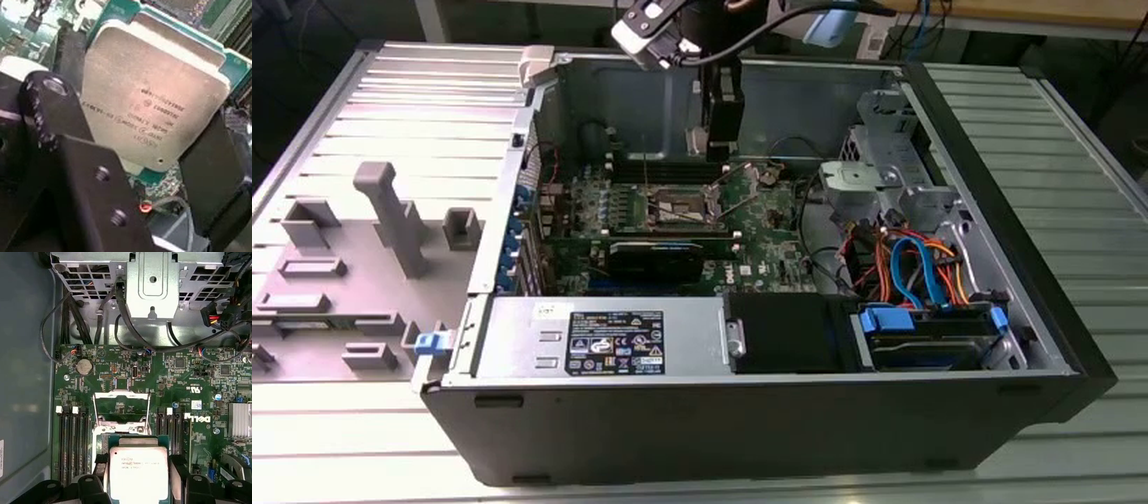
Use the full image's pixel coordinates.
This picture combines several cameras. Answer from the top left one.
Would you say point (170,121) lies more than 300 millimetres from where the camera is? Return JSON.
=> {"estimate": false}
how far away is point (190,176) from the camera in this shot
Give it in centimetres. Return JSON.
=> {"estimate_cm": 15.2}
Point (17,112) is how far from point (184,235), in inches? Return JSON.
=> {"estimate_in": 9.0}
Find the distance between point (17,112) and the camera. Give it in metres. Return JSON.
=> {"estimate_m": 0.107}
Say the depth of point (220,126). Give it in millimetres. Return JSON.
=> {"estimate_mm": 147}
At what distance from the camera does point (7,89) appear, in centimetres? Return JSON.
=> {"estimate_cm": 11.2}
